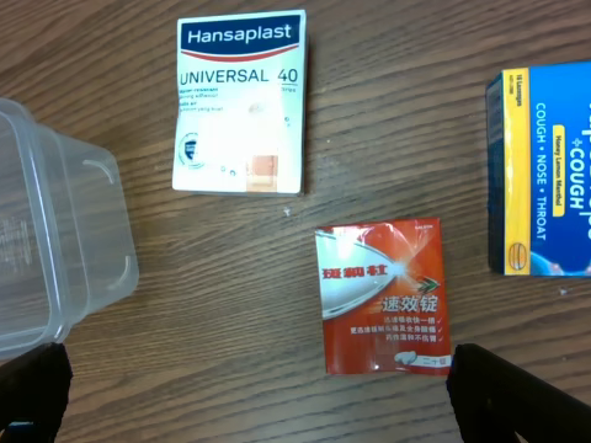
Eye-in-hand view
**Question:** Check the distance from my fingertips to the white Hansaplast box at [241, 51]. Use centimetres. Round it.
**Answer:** approx 19 cm

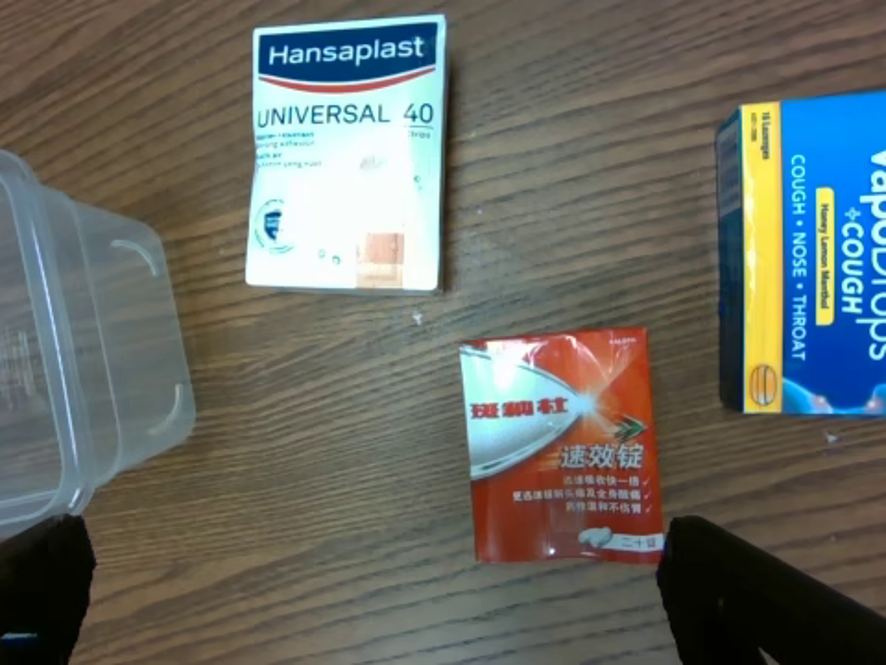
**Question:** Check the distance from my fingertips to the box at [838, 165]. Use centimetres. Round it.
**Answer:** approx 22 cm

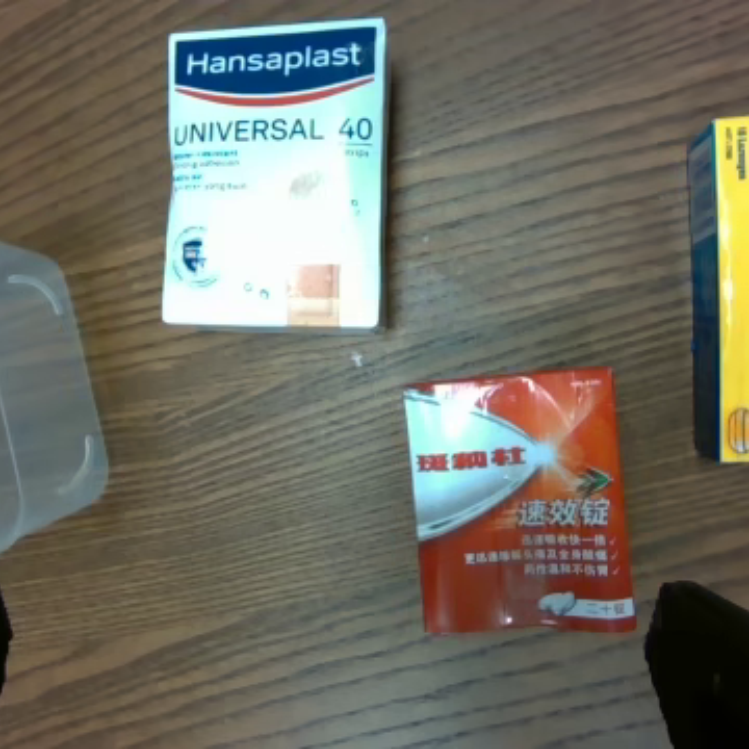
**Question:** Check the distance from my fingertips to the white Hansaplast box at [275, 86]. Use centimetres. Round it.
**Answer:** approx 19 cm

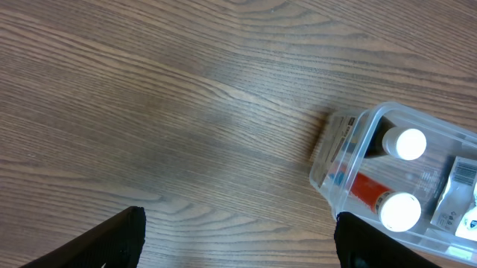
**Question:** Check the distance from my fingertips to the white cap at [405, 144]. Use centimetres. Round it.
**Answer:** approx 19 cm

